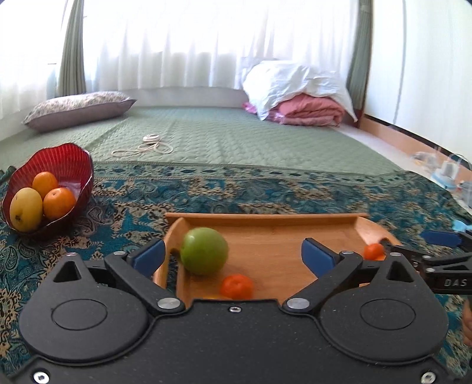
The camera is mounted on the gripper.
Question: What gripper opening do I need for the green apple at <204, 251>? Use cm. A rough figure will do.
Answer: about 6 centimeters

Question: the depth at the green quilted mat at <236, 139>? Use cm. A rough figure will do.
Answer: about 84 centimeters

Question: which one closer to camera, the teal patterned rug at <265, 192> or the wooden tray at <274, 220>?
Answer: the wooden tray

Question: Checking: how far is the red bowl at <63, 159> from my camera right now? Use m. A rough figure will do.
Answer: about 0.36 meters

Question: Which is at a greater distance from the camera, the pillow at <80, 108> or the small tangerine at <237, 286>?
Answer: the pillow

